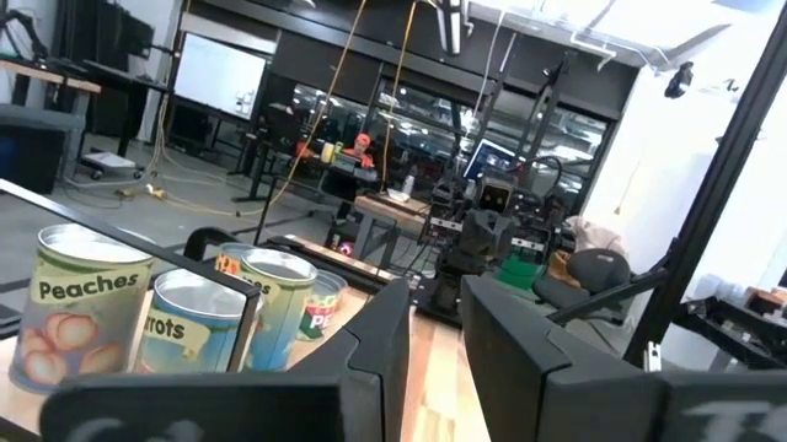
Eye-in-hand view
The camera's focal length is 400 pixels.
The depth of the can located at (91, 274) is 23.5 centimetres.
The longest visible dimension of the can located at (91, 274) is 9.1 centimetres.
